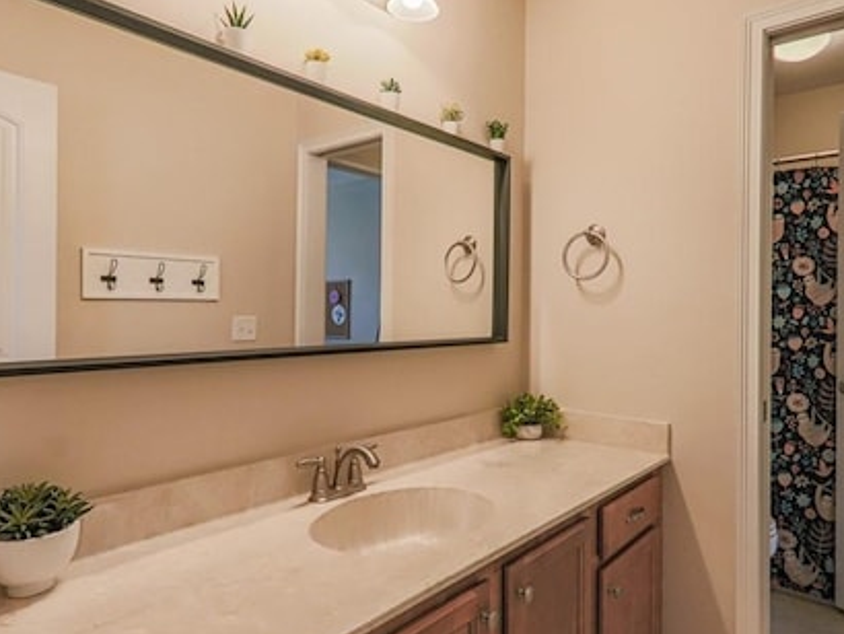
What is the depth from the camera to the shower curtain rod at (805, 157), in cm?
277.2
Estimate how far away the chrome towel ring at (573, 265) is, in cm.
201.0
